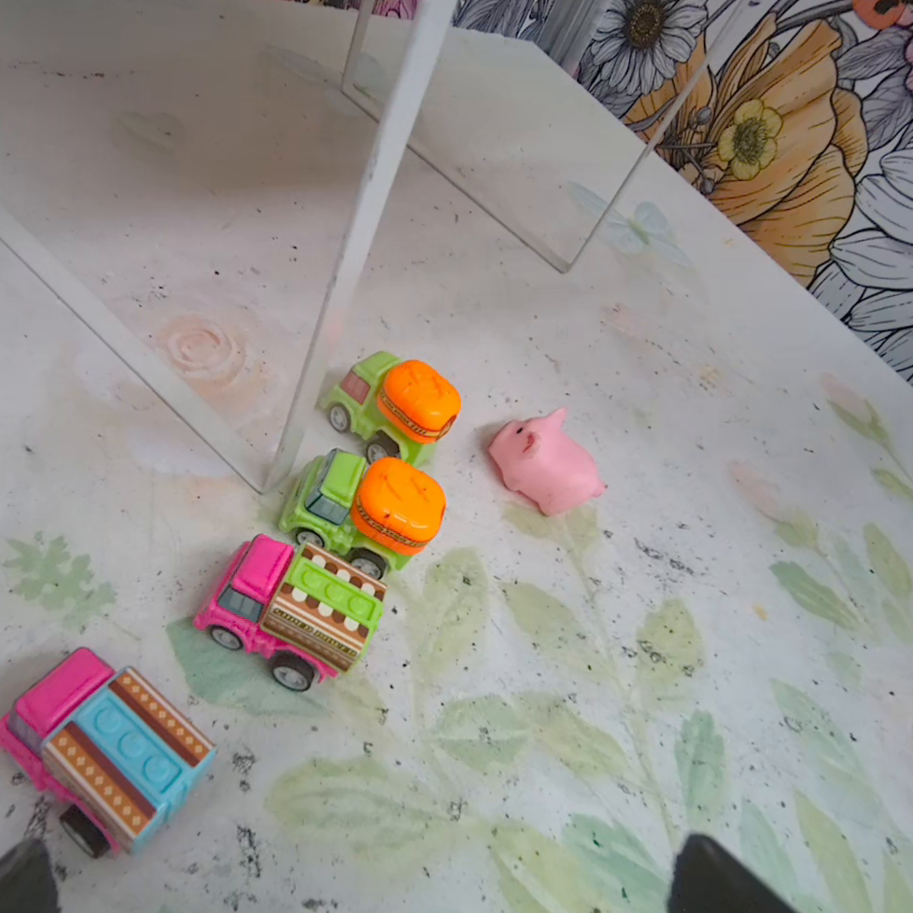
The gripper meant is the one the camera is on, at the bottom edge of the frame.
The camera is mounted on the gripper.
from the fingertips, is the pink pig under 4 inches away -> nope
